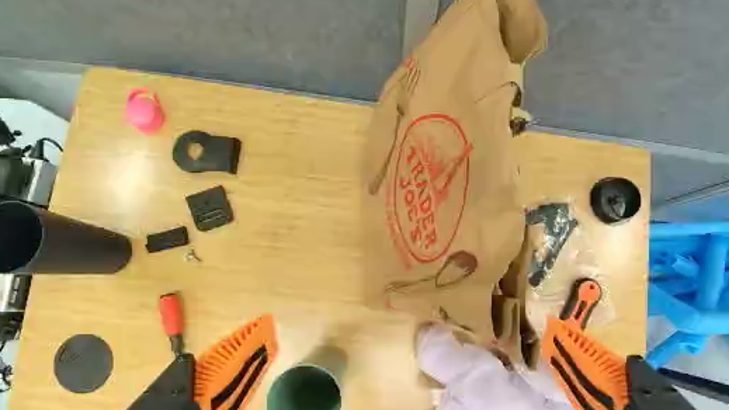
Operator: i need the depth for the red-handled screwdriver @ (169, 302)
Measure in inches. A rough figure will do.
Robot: 21 inches.
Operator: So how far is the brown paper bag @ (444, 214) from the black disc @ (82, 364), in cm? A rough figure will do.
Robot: 63 centimeters.
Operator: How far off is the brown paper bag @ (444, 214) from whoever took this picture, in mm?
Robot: 394 millimeters.
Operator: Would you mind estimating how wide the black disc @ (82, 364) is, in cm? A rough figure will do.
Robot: 9 centimeters.
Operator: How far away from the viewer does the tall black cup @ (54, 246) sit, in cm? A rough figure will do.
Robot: 41 centimeters.
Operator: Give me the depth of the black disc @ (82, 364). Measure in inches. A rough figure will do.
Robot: 21 inches.
